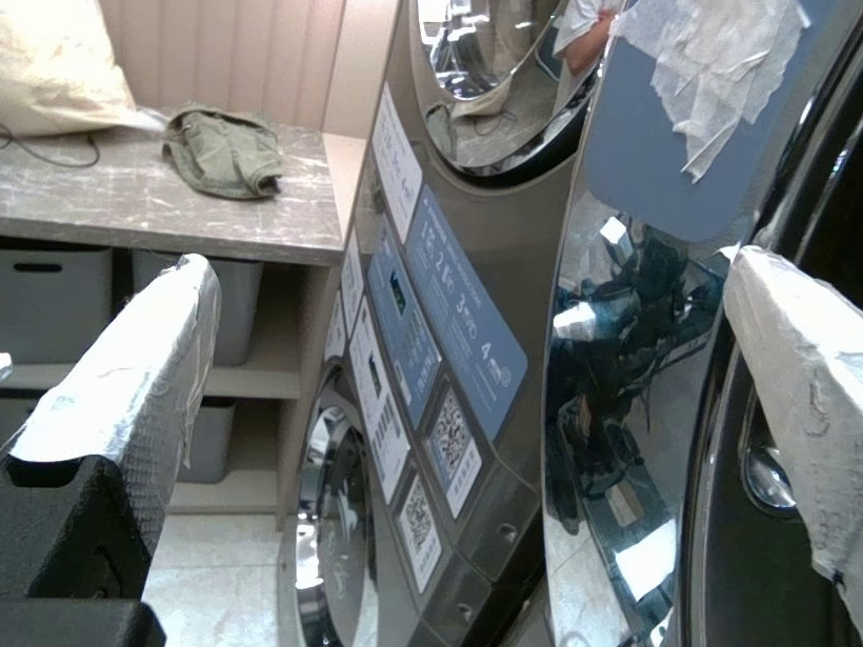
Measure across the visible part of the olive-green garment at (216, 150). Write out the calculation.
Actual size ~ 23.9 cm
Edges: (164, 141), (280, 163)
Size in the image = sqrt((280 - 164)**2 + (163 - 141)**2) = 118 px
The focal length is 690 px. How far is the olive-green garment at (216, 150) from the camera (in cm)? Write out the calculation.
Depth = focal length * actual size / size in the image = 690 * 23.9 / 118 = 139.8 cm
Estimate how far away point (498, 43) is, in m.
0.600
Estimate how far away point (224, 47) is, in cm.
150.8
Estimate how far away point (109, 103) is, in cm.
133.6
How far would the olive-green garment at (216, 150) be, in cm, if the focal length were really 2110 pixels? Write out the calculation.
Depth = focal length * actual size / size in the image = 2110 * 23.9 / 118 = 427.4 cm
